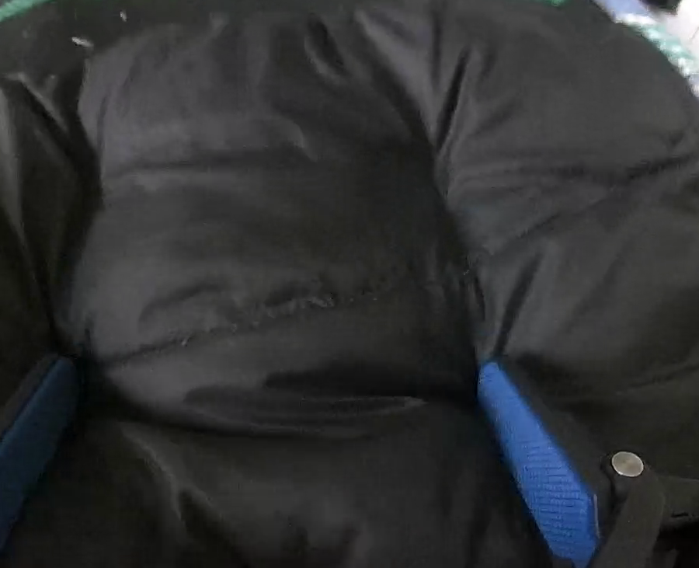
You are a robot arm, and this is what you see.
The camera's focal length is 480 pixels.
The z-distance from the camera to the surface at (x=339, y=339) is 122 mm.
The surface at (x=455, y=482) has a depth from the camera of 106 mm.
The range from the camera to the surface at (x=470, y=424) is 121 mm.
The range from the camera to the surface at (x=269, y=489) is 104 mm.
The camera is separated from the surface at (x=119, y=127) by 134 mm.
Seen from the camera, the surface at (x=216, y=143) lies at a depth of 134 mm.
